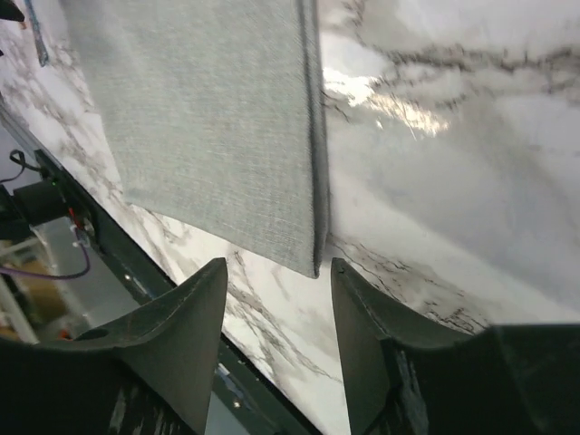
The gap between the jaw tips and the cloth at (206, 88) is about 14.1 cm.
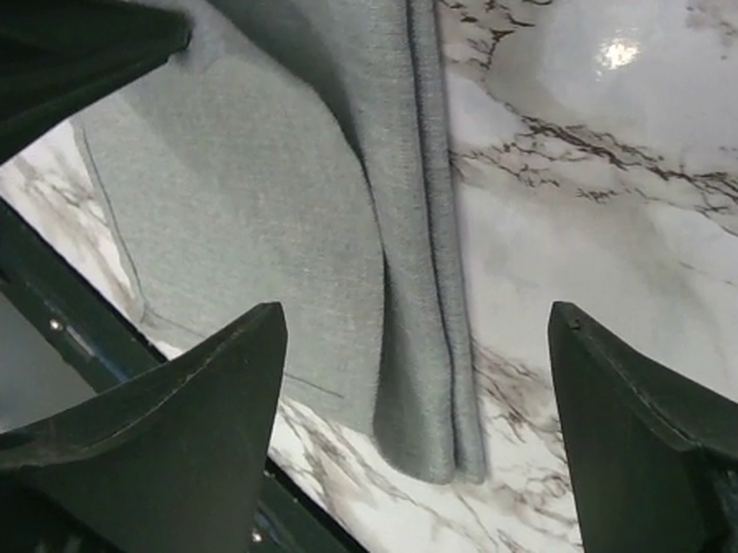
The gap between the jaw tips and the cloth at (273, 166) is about 13.9 cm.
